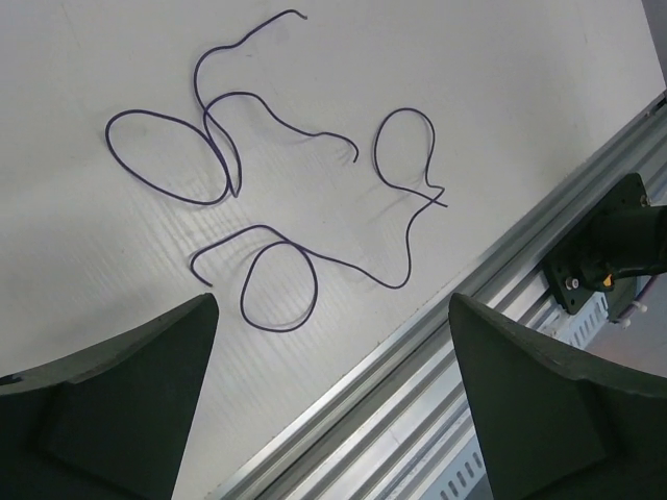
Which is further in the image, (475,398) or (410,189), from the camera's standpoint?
(410,189)

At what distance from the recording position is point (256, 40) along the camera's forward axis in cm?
27.1

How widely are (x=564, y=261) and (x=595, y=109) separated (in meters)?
0.186

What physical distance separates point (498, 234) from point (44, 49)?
361mm

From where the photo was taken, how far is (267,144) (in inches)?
10.81

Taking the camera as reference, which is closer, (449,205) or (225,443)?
(225,443)

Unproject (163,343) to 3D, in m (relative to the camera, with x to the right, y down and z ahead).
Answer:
(-0.045, 0.022, 0.105)

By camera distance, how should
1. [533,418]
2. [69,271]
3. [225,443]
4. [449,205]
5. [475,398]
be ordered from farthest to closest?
1. [449,205]
2. [225,443]
3. [69,271]
4. [475,398]
5. [533,418]

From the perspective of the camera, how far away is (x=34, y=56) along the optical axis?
21.5cm

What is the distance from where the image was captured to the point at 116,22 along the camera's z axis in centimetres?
23.3

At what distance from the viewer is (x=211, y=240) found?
0.844 feet

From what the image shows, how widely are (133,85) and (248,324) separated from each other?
16.0cm

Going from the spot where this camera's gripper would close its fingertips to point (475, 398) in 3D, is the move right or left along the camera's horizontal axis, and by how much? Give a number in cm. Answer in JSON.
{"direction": "right", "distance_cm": 4.4}

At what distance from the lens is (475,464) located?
0.361 metres

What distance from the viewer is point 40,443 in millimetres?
62

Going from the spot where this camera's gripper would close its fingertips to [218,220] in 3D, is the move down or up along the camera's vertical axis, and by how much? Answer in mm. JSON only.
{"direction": "up", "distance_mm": 40}

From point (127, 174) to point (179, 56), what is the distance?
80 millimetres

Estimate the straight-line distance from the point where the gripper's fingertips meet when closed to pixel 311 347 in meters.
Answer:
0.149

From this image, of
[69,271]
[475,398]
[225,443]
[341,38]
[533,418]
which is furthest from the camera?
[341,38]

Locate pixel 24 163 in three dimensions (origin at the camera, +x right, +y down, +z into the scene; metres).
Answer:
(-0.164, -0.049, 0.213)

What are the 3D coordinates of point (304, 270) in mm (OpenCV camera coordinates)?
(-22, 10, 287)

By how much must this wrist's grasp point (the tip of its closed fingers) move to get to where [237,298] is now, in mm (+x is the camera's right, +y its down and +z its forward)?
(-63, 10, 116)

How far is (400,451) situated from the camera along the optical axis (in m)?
0.323

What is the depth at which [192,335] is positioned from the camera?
4.96 inches

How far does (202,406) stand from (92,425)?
194 millimetres

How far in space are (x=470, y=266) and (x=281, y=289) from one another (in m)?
0.178

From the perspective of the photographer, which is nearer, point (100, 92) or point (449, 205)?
point (100, 92)
